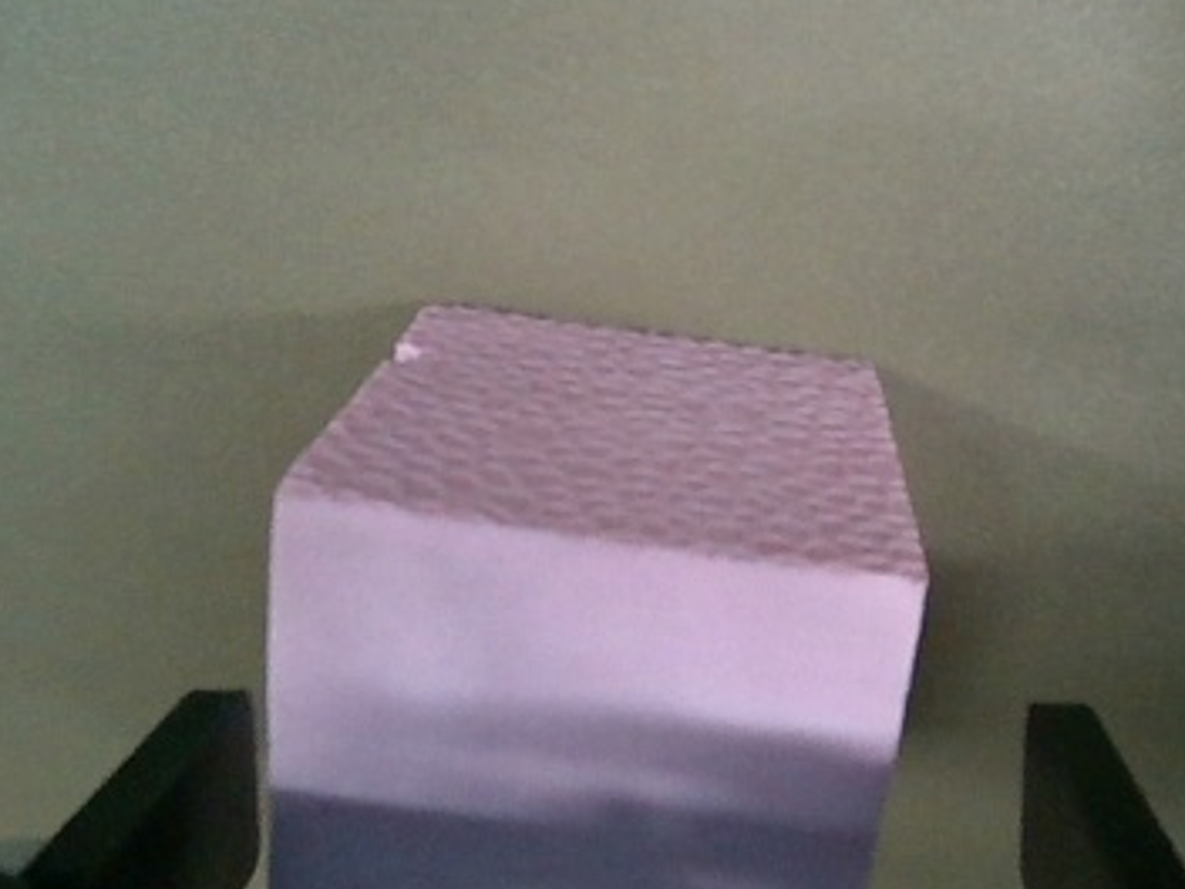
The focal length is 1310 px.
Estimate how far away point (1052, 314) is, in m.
0.171
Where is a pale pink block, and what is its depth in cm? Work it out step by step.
Pixel: (600, 594)
Endpoints: (268, 662), (900, 737)
Size in pixels = sqrt((900 - 268)^2 + (737 - 662)^2) = 636 px
Physical size: about 5.8 cm
Distance from the camera = focal length * physical size / size in pixels = 1310 * 5.8 / 636 = 11.9 cm
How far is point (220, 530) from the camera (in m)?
0.182
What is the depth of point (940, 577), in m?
0.181
